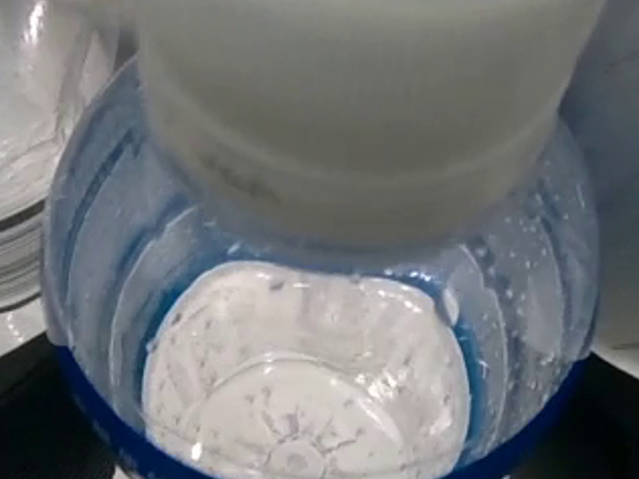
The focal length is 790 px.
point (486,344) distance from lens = 86 mm
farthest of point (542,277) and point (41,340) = point (41,340)
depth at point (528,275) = 88 mm
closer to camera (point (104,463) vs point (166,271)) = point (166,271)
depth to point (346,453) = 85 mm
